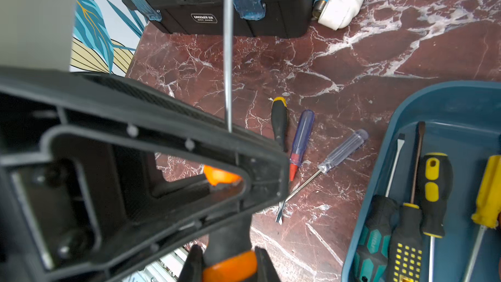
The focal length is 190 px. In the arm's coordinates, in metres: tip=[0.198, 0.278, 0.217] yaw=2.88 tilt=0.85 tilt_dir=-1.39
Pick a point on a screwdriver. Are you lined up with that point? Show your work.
Screwdriver: pixel (226, 268)
Spot straight below the gripper: (294, 226)
Error right in the image ~ 0.008 m (as if seen from straight overhead; perspective puts the point's pixel left of the landing spot)
Error up in the image ~ 0.001 m
Image right, in the arm's axes = (cos(yaw), sin(yaw)) = (cos(2.88), sin(2.88)) = (-0.966, 0.259)
Image up, in the arm's axes = (-sin(yaw), cos(yaw)) = (-0.259, -0.966)
Move = error right * image right + error up * image up = 0.008 * (-0.966, 0.259) + 0.001 * (-0.259, -0.966) = (-0.008, 0.001) m
Target = tip + move = (0.198, 0.278) + (-0.008, 0.001) = (0.190, 0.279) m
Length of the move = sqrt((-0.008)**2 + 0.001**2) = 0.008 m
Lined up (within 0.02 m)? 0.008 < 0.02, so yes
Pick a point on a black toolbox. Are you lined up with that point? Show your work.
Black toolbox: pixel (273, 18)
Spot straight below the gripper: (294, 226)
Error right in the image ~ 0.003 m
Error up in the image ~ 0.296 m
Image right, in the arm's axes = (cos(yaw), sin(yaw)) = (cos(2.88), sin(2.88)) = (-0.966, 0.259)
Image up, in the arm's axes = (-sin(yaw), cos(yaw)) = (-0.259, -0.966)
Move = error right * image right + error up * image up = 0.003 * (-0.966, 0.259) + 0.296 * (-0.259, -0.966) = (-0.080, -0.285) m
Target = tip + move = (0.198, 0.278) + (-0.080, -0.285) = (0.118, -0.007) m
Length of the move = sqrt((-0.080)**2 + (-0.285)**2) = 0.296 m
Lined up (within 0.02 m)? 0.296 >= 0.02, so no
